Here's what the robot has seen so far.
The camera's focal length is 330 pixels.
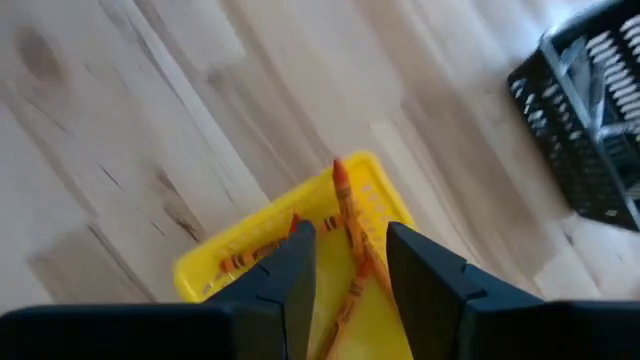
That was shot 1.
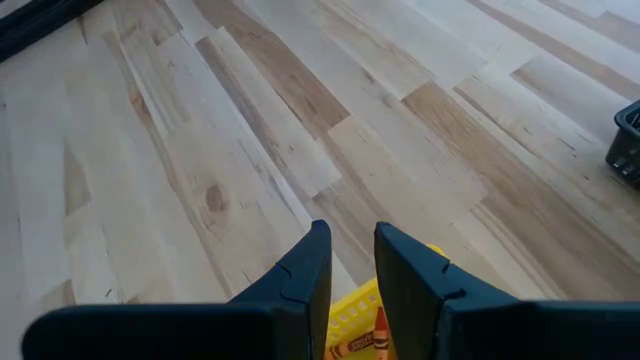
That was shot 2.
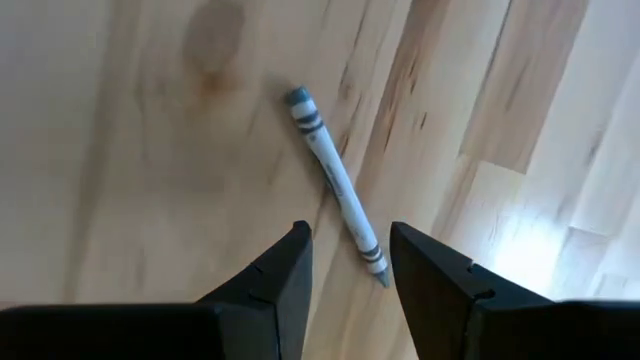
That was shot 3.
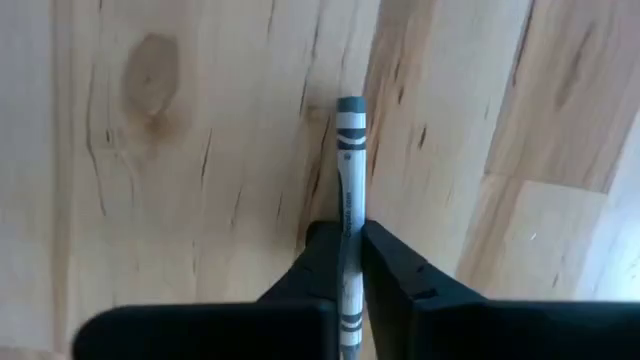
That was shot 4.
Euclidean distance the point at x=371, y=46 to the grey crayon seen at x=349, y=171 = 3.4 cm
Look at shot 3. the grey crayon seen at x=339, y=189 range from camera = 13.0 cm
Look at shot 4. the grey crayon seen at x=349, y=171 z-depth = 8.9 cm
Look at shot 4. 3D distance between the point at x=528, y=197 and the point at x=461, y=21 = 5.5 cm
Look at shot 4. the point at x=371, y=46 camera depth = 8.6 cm
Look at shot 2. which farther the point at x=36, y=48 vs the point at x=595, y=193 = The point at x=36, y=48
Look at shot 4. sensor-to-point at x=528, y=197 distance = 9.6 cm
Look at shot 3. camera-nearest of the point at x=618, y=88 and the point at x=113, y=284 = The point at x=113, y=284
